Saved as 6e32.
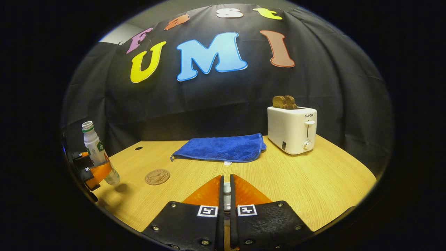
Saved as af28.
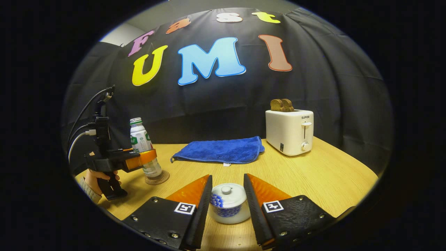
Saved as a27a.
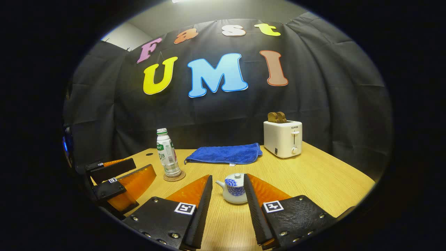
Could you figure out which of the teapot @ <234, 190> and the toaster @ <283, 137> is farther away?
The toaster
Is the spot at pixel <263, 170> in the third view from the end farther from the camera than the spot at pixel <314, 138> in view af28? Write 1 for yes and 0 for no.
0
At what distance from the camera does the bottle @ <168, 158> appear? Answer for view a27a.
341 millimetres
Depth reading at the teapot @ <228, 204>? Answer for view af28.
113 millimetres
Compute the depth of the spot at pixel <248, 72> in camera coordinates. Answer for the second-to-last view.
510 millimetres
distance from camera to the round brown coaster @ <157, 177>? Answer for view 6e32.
271 millimetres
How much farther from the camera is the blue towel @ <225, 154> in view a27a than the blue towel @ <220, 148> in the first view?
90 millimetres
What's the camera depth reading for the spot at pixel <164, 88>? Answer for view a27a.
633 millimetres
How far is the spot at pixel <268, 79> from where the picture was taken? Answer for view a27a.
623 millimetres
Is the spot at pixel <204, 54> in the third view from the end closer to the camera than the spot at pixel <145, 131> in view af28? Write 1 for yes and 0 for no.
0
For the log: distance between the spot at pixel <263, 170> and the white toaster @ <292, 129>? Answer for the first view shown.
169 millimetres
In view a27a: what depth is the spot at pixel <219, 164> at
466 millimetres
